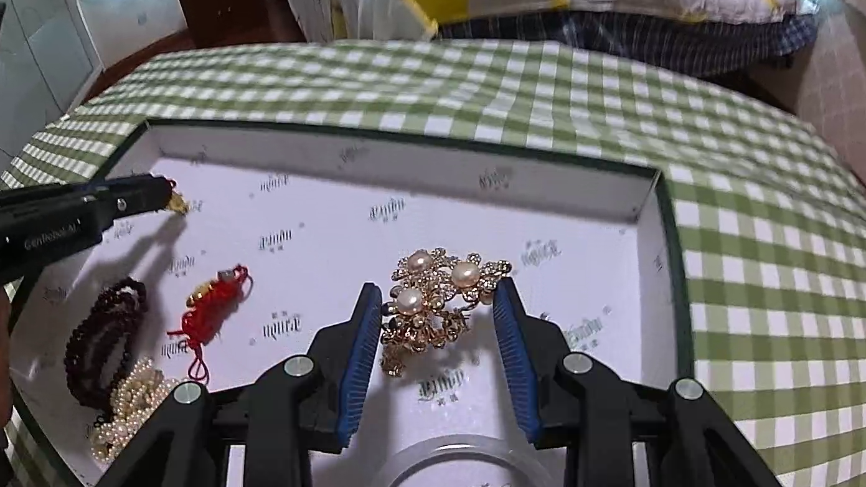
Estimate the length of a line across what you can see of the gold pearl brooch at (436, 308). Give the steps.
Physical size ≈ 3.4 cm
Endpoints: (394, 271), (463, 332)
Size in pixels = √((463 − 394)² + (332 − 271)²) = 92 px
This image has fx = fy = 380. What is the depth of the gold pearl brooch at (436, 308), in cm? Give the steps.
Distance from the camera = focal length × physical size / size in pixels = 380 × 3.4 / 92 = 14.0 cm
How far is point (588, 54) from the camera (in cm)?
31.5
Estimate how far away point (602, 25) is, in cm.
43.5
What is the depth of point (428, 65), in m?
0.31
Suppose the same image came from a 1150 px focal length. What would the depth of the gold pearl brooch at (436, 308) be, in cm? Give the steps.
Distance from the camera = focal length × physical size / size in pixels = 1150 × 3.4 / 92 = 42.5 cm
